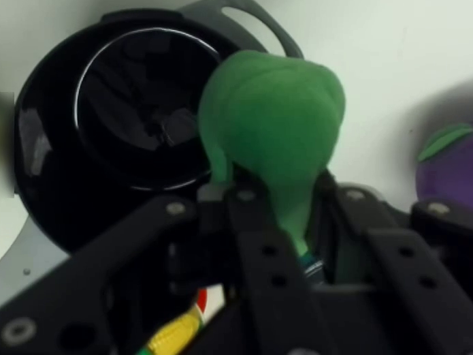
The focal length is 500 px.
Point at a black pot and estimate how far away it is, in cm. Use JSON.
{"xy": [107, 152], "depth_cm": 28.7}
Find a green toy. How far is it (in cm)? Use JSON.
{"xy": [270, 117], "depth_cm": 14.7}
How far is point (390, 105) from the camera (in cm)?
27.9
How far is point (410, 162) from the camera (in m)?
0.29
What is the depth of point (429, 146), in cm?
26.1
